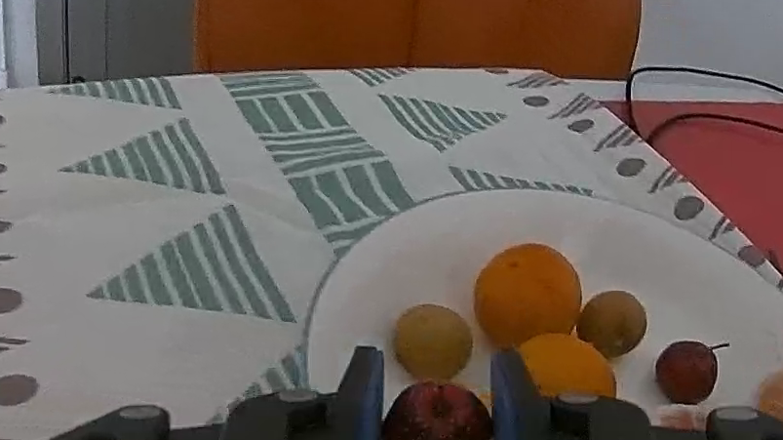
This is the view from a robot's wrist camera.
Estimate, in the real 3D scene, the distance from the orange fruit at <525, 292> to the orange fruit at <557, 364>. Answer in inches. 1.4 inches
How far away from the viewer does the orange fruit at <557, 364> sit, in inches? 9.0 inches
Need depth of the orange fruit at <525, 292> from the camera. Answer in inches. 10.2 inches
